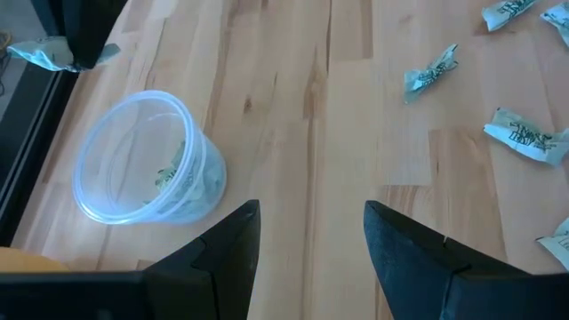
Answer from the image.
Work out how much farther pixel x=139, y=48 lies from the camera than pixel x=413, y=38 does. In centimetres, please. 11.4 centimeters
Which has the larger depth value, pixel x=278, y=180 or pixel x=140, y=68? Pixel x=140, y=68
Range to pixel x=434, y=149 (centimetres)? 23.4 centimeters
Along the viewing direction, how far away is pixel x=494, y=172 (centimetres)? 21.6 centimeters
